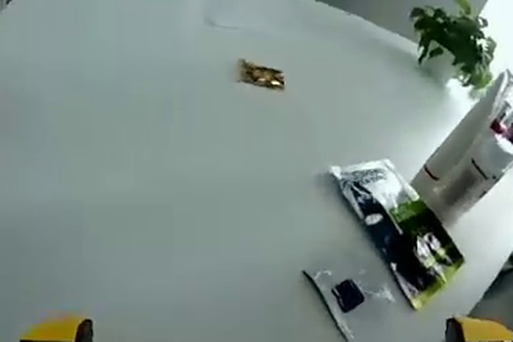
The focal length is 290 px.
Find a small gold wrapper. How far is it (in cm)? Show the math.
Position in the image: (254, 74)
Edges: (240, 69), (283, 82)
Span in pixels = sqrt((283 - 240)**2 + (82 - 69)**2) = 45 px
Real span ~ 6.2 cm
Distance from the camera = focal length * real span / span in pixels = 290 * 6.2 / 45 = 40.0 cm
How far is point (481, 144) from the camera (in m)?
0.256
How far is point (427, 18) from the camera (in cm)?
85.8
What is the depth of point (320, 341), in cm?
17.5
